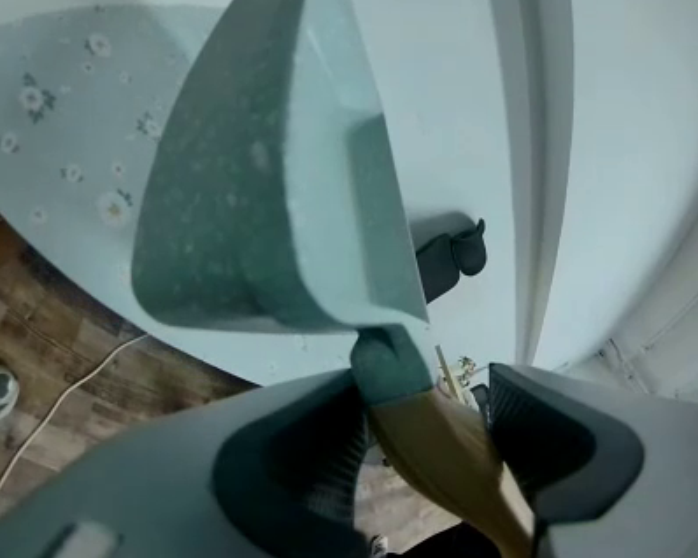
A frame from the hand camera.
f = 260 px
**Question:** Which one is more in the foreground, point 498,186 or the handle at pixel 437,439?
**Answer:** the handle at pixel 437,439

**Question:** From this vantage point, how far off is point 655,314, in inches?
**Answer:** 67.9 inches

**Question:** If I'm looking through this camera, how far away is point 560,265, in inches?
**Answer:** 41.7 inches

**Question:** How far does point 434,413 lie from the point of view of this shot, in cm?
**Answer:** 9.2 centimetres

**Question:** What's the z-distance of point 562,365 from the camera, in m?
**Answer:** 3.023 metres

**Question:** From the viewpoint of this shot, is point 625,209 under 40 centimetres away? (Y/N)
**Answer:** N

